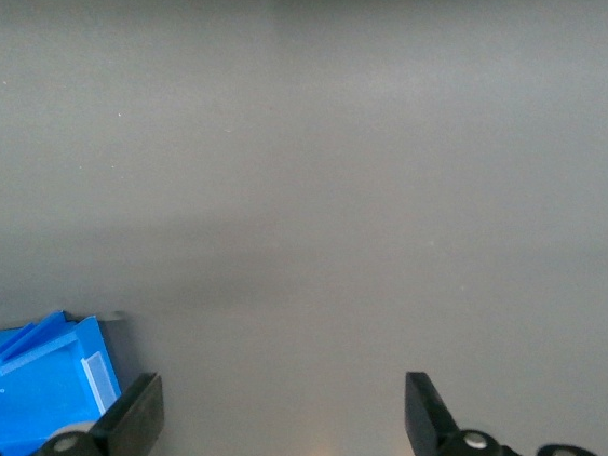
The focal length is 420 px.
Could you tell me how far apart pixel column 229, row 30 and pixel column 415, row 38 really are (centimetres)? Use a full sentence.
The vector from pixel column 229, row 30 to pixel column 415, row 38 has a length of 22.9 centimetres.
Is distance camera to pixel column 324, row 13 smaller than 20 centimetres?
no
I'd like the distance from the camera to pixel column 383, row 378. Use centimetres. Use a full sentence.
Relative to the camera, pixel column 383, row 378 sits at a depth of 66.7 centimetres.
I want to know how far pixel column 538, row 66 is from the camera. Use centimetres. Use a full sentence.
Looking through the camera, pixel column 538, row 66 is about 53.0 centimetres away.
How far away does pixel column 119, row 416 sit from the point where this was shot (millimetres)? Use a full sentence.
The camera is separated from pixel column 119, row 416 by 117 millimetres.
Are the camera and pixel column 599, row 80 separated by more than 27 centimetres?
yes
